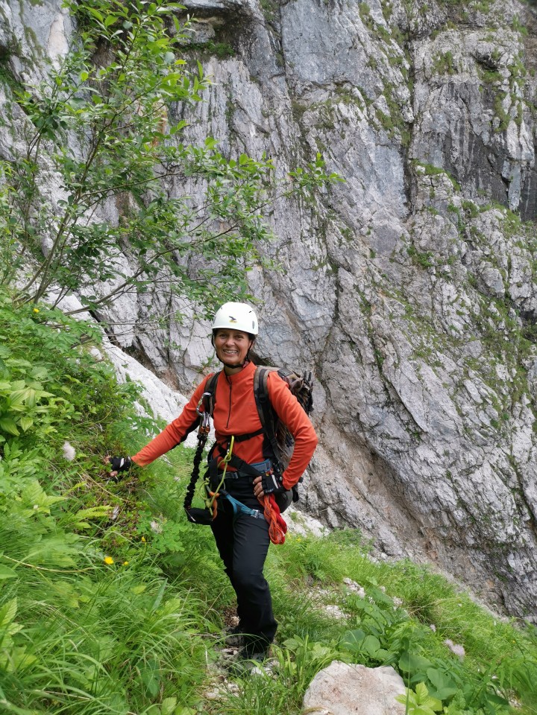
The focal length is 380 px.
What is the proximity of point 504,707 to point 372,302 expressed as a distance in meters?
16.0

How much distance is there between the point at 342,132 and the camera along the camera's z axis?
1850cm

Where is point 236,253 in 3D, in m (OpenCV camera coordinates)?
(-0.37, -1.19, 4.38)

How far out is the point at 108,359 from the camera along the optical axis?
5.45 m

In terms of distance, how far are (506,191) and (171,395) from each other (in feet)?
64.9

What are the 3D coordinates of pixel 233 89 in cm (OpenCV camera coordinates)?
(-165, -1249, 1778)

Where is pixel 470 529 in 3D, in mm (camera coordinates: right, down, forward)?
(7769, 6649, 14734)

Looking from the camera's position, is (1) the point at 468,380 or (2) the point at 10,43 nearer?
(2) the point at 10,43

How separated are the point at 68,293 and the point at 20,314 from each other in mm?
719

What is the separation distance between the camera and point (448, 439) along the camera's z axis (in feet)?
50.8

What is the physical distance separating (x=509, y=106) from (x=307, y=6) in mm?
11059

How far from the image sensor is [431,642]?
348 cm

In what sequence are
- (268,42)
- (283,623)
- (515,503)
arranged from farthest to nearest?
(268,42)
(515,503)
(283,623)

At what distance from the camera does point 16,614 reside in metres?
1.58

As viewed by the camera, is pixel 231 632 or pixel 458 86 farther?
pixel 458 86

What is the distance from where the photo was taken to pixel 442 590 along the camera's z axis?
18.9 feet

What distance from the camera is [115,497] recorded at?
120 inches

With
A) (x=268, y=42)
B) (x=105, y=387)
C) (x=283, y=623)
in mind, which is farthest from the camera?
(x=268, y=42)

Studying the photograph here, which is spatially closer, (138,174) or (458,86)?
(138,174)

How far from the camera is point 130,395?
425cm

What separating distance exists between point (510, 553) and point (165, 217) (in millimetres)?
17058

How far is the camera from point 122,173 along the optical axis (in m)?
4.14

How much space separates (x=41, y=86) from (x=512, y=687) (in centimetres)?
598
